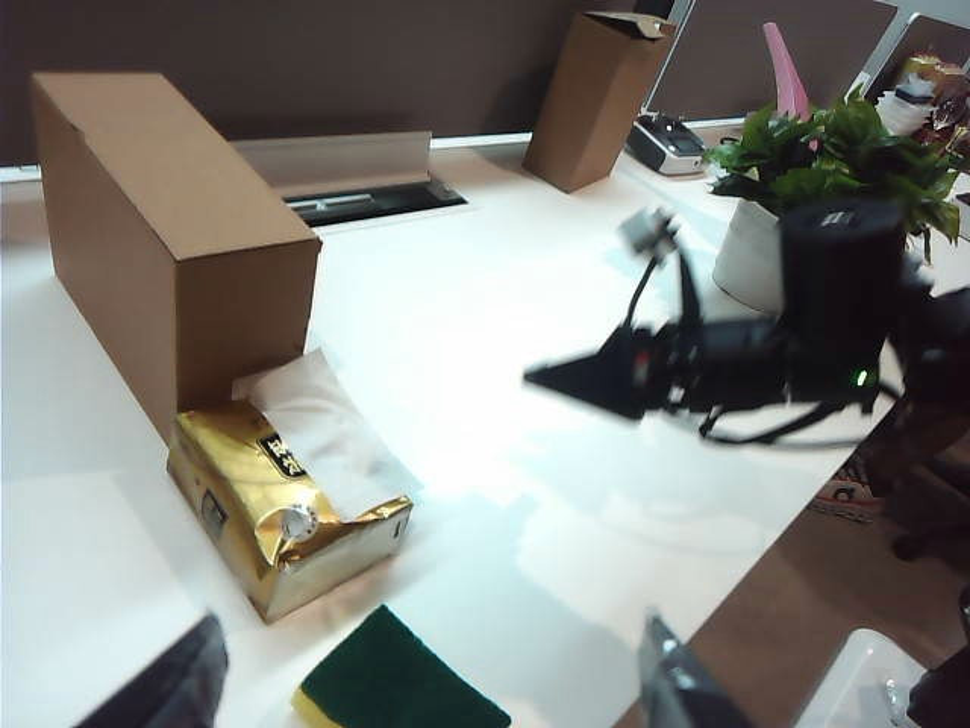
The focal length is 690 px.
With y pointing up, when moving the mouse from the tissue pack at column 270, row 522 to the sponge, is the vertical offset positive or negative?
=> negative
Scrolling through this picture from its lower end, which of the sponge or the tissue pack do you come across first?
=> the sponge
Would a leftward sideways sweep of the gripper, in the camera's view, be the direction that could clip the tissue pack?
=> yes
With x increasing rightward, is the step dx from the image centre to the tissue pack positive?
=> no
